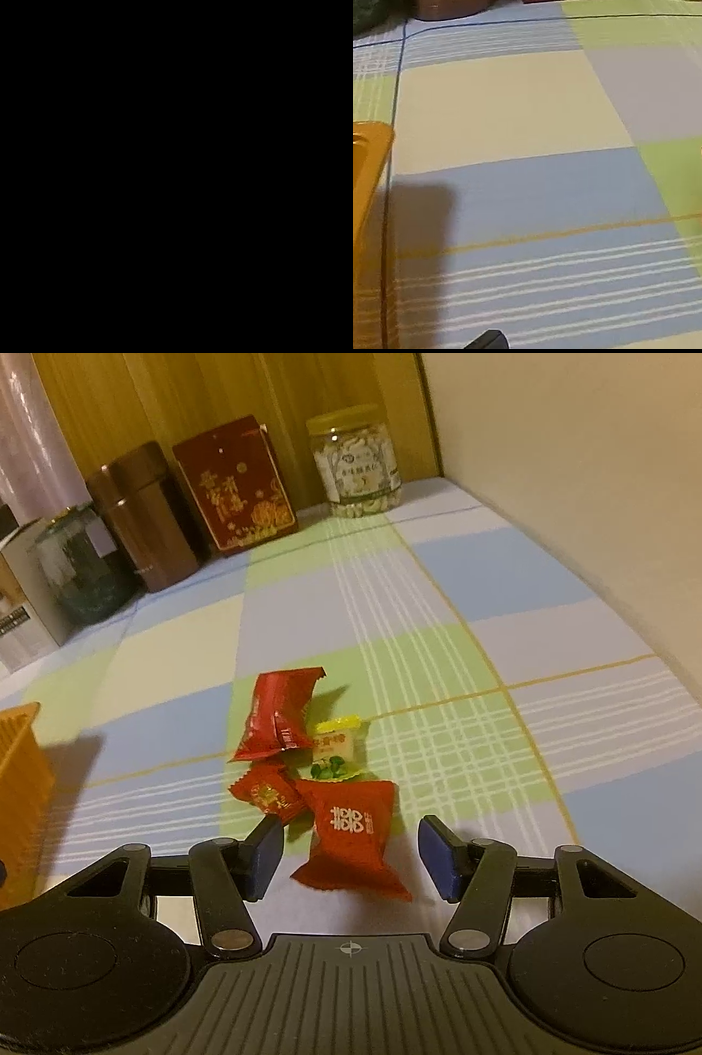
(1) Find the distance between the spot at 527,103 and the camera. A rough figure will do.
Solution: about 37 centimetres
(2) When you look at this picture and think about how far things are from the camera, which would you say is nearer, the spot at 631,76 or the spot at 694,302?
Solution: the spot at 694,302
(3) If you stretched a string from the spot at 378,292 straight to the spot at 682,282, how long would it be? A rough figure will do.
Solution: about 17 centimetres
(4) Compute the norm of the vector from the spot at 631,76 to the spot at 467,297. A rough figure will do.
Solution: about 24 centimetres
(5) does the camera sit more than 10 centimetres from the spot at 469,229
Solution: yep
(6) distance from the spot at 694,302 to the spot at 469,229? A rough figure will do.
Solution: about 13 centimetres
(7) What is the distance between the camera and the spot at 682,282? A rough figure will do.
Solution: about 24 centimetres
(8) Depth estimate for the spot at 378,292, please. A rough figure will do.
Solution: about 25 centimetres
